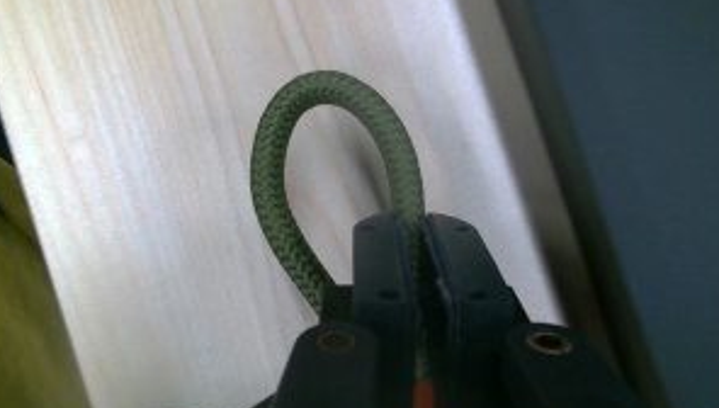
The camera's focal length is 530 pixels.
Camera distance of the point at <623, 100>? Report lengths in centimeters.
12.2 centimeters
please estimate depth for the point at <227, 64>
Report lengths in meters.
0.136 meters
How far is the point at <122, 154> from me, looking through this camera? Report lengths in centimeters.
13.9 centimeters
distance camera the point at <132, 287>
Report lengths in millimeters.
137 millimeters
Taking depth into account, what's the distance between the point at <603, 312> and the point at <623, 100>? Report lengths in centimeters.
4.9 centimeters
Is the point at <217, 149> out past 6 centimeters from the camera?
yes
